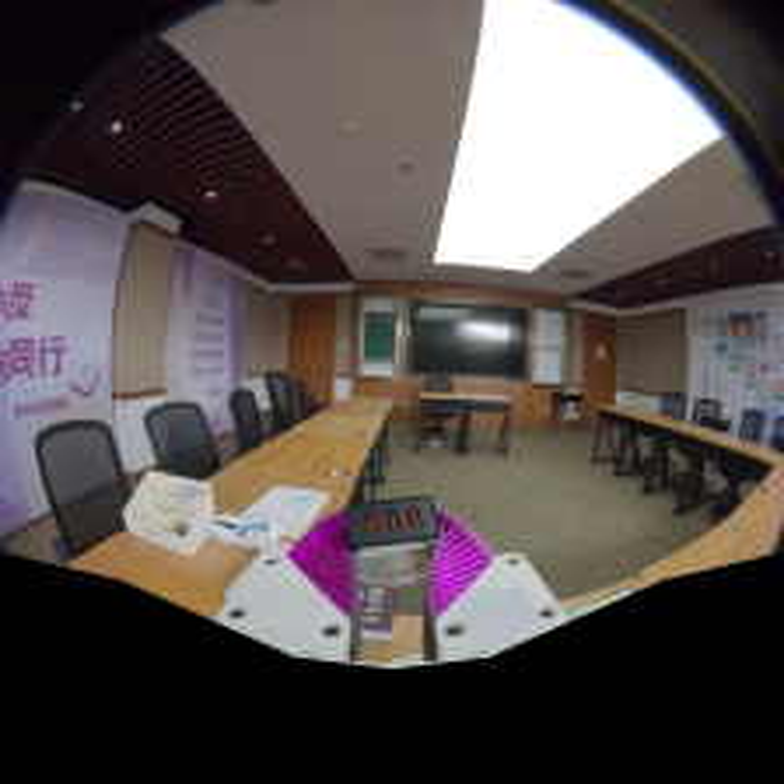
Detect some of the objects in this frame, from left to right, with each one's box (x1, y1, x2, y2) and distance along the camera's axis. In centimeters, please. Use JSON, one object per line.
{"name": "wooden desk", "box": [66, 399, 420, 662], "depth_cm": 39.5}
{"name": "white box", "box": [122, 472, 217, 556], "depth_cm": 52.1}
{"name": "black mesh chair", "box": [144, 402, 220, 480], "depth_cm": 126.2}
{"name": "black mesh chair", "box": [228, 388, 262, 455], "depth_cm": 189.7}
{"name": "white paper sheet", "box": [242, 486, 329, 539], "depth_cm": 76.2}
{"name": "black mesh chair", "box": [266, 371, 301, 434], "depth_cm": 262.3}
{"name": "wooden door", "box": [287, 294, 336, 402], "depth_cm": 581.9}
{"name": "black mesh chair", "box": [290, 378, 329, 420], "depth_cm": 322.5}
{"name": "green chalkboard", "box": [364, 312, 396, 360], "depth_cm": 564.0}
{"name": "large black screen", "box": [410, 301, 528, 378], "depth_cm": 553.7}
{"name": "black mesh chair", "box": [416, 378, 458, 452], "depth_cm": 382.0}
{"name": "wooden desk", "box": [420, 392, 514, 455], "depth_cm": 376.9}
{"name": "wooden desk", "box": [550, 392, 584, 430], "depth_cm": 529.5}
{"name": "wooden door", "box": [581, 312, 616, 424], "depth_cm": 546.3}

